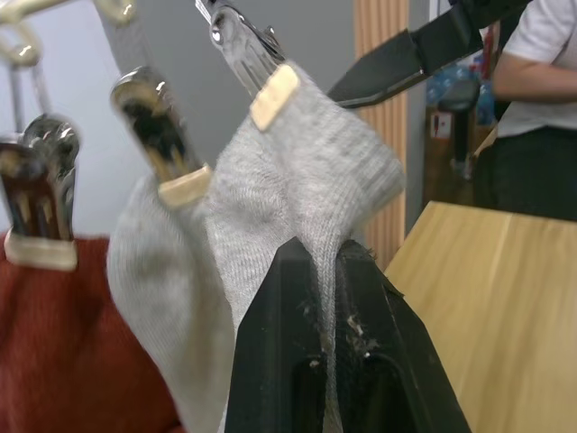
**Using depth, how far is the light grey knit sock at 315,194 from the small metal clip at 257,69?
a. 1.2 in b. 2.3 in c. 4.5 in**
b.

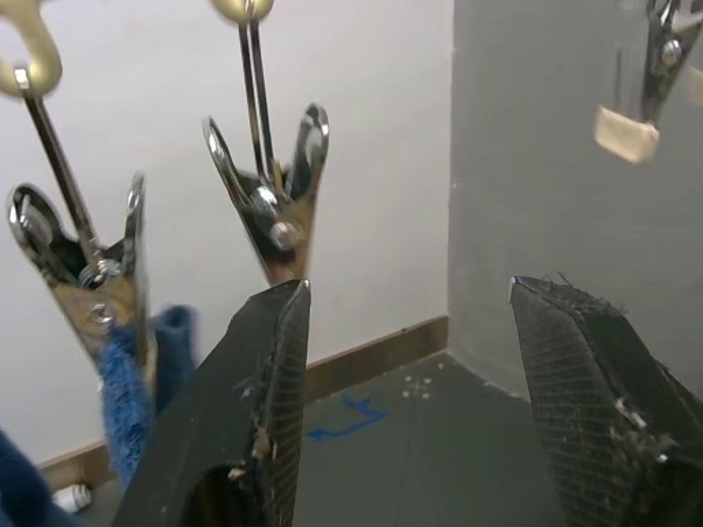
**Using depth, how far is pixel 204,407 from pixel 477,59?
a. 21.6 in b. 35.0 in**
b.

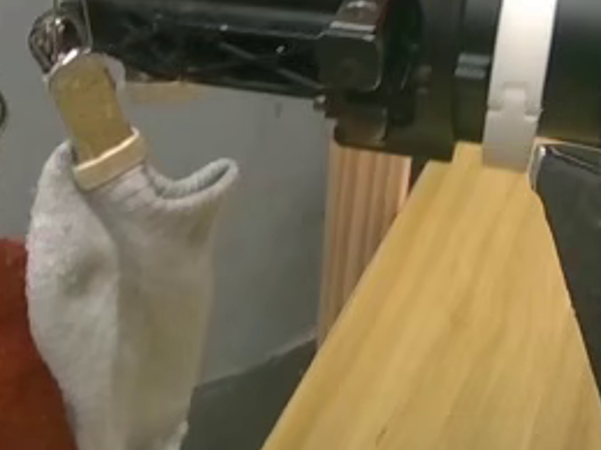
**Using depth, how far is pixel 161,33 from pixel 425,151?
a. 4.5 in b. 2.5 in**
b.

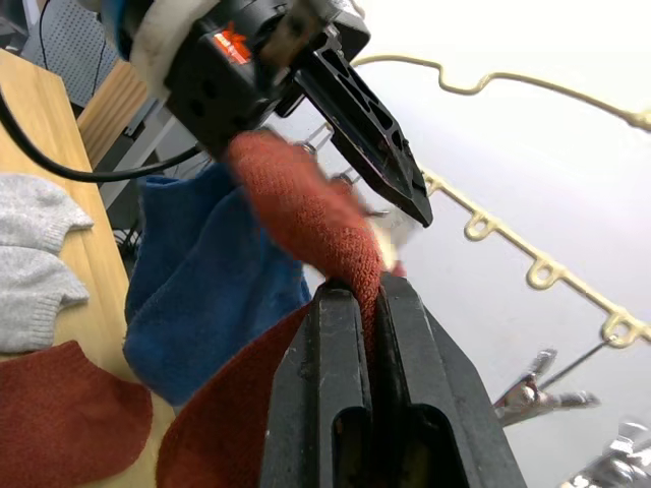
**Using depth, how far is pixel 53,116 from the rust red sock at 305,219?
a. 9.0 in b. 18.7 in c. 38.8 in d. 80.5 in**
b.

